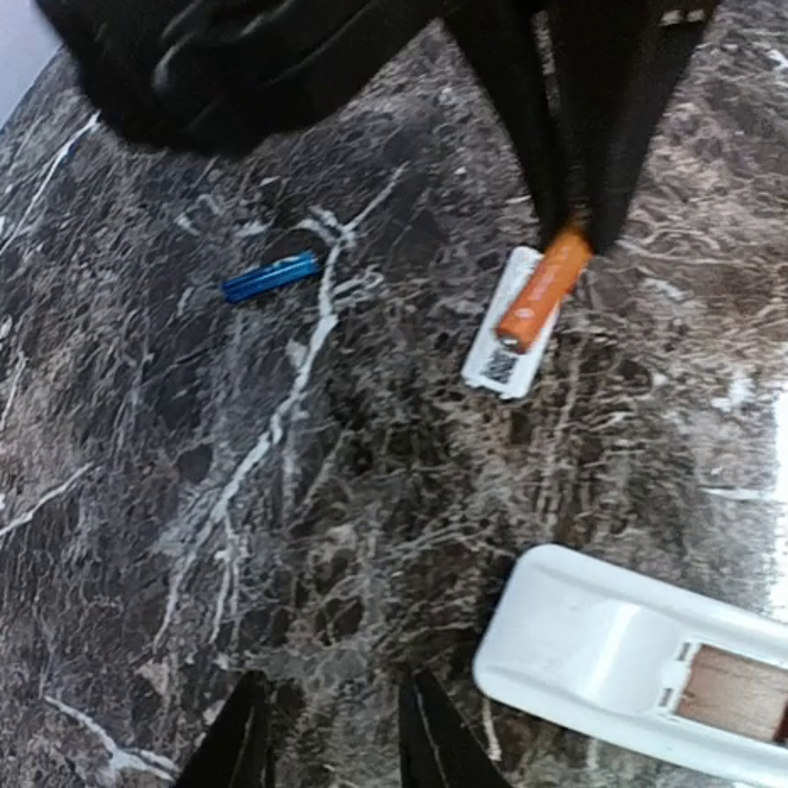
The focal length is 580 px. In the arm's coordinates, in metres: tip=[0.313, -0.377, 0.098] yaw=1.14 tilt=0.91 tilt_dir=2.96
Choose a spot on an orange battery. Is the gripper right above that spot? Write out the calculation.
Orange battery: at (569, 254)
Going straight down, the gripper lands at: (421, 669)
Error right in the picture ≈ 0.056 m
Error up in the picture ≈ 0.092 m
Picture right, in the arm's axes = (cos(yaw), sin(yaw)) = (cos(1.14), sin(1.14)) = (0.418, 0.909)
Picture up, in the arm's axes = (-sin(yaw), cos(yaw)) = (-0.909, 0.418)
Move = error right × picture right + error up × picture up = 0.056 × (0.418, 0.909) + 0.092 × (-0.909, 0.418) = (-0.060, 0.089) m
Target = tip + move = (0.313, -0.377) + (-0.060, 0.089) = (0.253, -0.288) m
Length of the move = √((-0.060)² + 0.089²) = 0.107 m
Lined up (within 0.02 m)? 0.107 ≥ 0.02, so no
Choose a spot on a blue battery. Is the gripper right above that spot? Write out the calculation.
Blue battery: at (288, 271)
Going straight down, the gripper lands at: (421, 669)
Error right in the picture ≈ -0.043 m
Error up in the picture ≈ 0.155 m
Picture right, in the arm's axes = (cos(yaw), sin(yaw)) = (cos(1.14), sin(1.14)) = (0.418, 0.909)
Picture up, in the arm's axes = (-sin(yaw), cos(yaw)) = (-0.909, 0.418)
Move = error right × picture right + error up × picture up = -0.043 × (0.418, 0.909) + 0.155 × (-0.909, 0.418) = (-0.159, 0.026) m
Target = tip + move = (0.313, -0.377) + (-0.159, 0.026) = (0.154, -0.351) m
Length of the move = √((-0.159)² + 0.026²) = 0.161 m
Lined up (within 0.02 m)? 0.161 ≥ 0.02, so no
